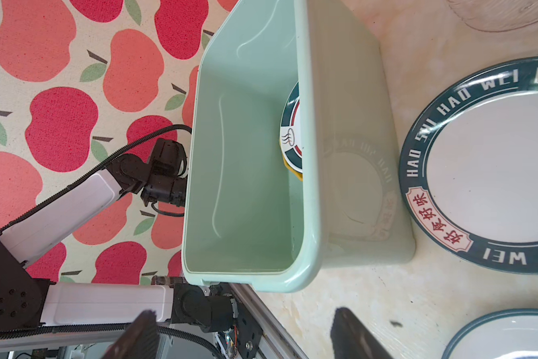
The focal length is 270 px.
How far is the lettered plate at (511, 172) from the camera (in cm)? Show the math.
Physical span: about 18.0 cm
Edge pixels: (512, 61), (512, 271)
Span in pixels = 271 - 61 = 210 px
Distance = focal length * physical span / span in pixels = 270 * 18.0 / 210 = 23.1 cm
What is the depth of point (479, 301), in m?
0.25
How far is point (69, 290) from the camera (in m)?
0.41
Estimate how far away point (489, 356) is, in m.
0.23
